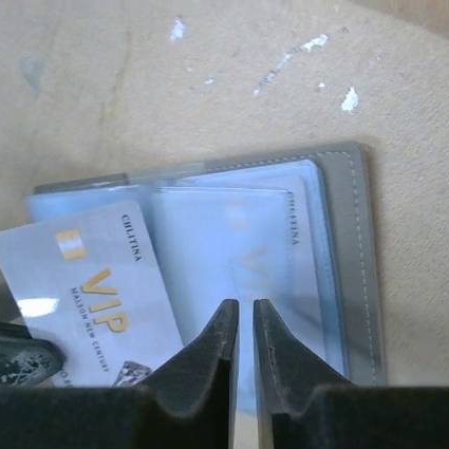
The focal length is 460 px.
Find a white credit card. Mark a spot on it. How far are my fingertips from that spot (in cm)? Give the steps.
Where the fingertips would meet: pixel (245, 308), depth ~ 15.0 cm
White credit card: pixel (78, 264), depth ~ 17.1 cm
Forward = object depth - fingertip depth = 17.1 - 15.0 = 2.1 cm
Right of the fingertips ~ -6.2 cm
Down from the fingertips ~ -1.4 cm
Distance = sqrt(forward**2 + right**2 + down**2) = sqrt(2.1**2 + (-6.2)**2 + (-1.4)**2) = 6.7 cm
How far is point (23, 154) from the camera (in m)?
0.226
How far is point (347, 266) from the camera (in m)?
0.153
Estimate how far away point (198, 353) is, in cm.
9.7
